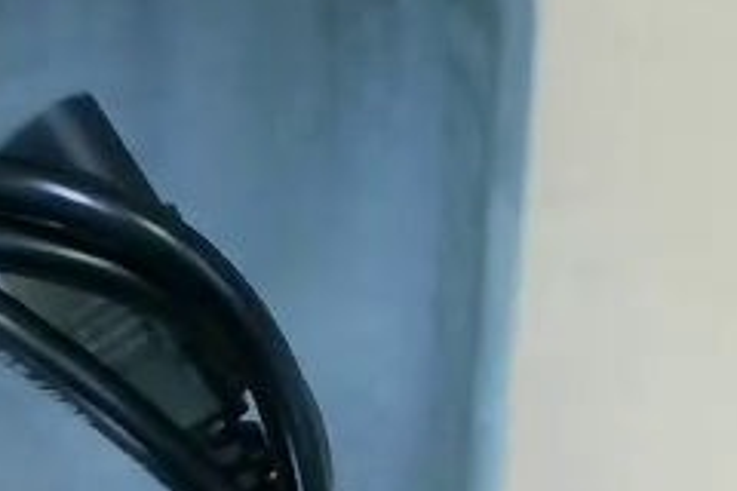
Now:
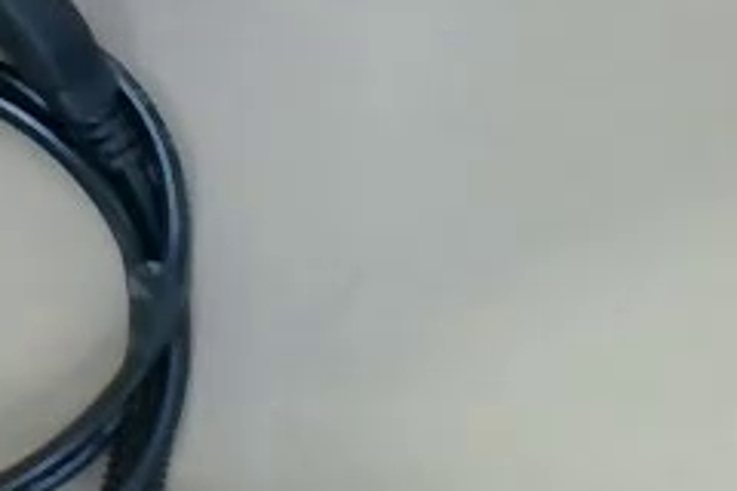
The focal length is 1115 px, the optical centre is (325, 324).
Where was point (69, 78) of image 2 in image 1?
out of view
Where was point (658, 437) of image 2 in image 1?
out of view
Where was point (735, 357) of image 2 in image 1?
out of view
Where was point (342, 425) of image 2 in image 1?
out of view
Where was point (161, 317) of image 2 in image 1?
out of view
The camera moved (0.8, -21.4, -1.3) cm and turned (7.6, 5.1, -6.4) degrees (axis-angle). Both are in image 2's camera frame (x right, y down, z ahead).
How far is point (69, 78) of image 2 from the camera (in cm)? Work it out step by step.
In image 1: out of view, so can't triangulate
Depth by eye ≈ 24.0 cm
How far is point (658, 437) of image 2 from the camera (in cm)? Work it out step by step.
In image 1: out of view, so can't triangulate
Depth by eye ≈ 28.2 cm
